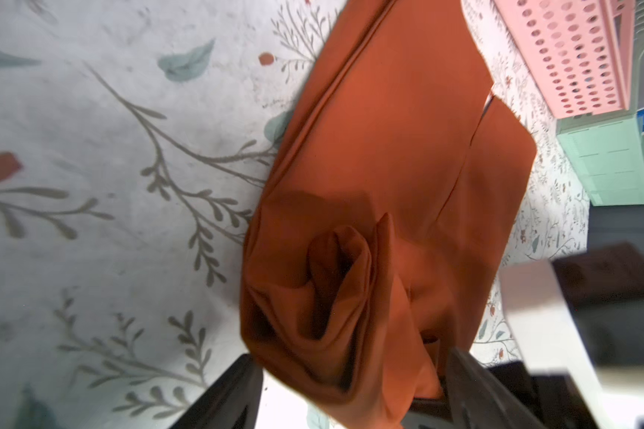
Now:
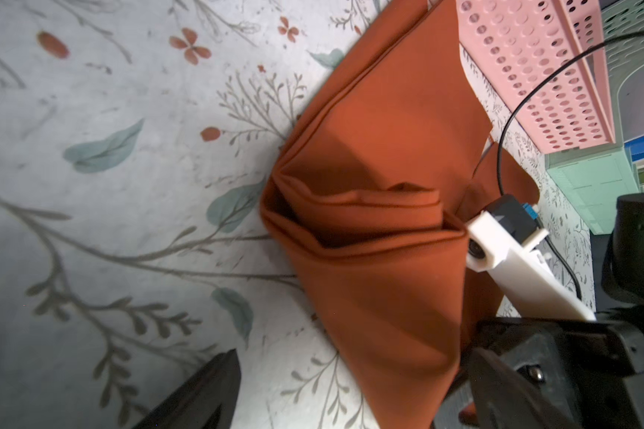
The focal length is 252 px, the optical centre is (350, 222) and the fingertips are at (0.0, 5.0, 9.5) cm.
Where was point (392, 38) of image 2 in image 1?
out of view
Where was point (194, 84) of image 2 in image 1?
[253, 10]
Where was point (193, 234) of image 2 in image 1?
[254, 147]
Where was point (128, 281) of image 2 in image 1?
[209, 177]
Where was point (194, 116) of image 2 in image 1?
[253, 40]
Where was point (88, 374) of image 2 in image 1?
[185, 243]
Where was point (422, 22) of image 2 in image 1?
out of view
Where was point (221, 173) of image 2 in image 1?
[275, 96]
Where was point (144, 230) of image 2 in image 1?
[218, 137]
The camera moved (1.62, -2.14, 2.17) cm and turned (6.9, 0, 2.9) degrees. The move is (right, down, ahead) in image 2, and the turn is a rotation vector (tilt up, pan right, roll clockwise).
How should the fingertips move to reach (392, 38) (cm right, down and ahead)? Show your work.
Same point in image 1: out of view, so can't triangulate
Depth ≈ 18.8 cm
Right of the camera ≈ 3.1 cm
Down from the camera ≈ -12.9 cm
Offset = (right, down, depth) - fingertips = (3.1, -12.9, 18.8) - (0.0, 5.0, 9.5) = (3.1, -17.9, 9.3) cm
Between the fingers? no
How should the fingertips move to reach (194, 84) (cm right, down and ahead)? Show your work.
Same point in image 1: (253, 10)
Lens distortion: small
Corrected for the turn = (253, 10) rotated by (-6.9, 0, -2.9) degrees = (252, 62)
Shift in x = 252 - 194 = 58 px
Pixels from centre = 252 - 350 = -98 px
Depth = (focal length × move right - pixels from centre × move ahead) / shift = (252 × 1.62 - (-98) × 2.17) / 58 = (408.24 - (-212.66)) / 58 = 620.9 / 58 = 10.7 cm
Right of the camera ≈ -6.7 cm
Down from the camera ≈ -5.5 cm
Offset = (right, down, depth) - fingertips = (-6.7, -5.5, 10.7) - (0.0, 5.0, 9.5) = (-6.7, -10.5, 1.2) cm
Between the fingers? no
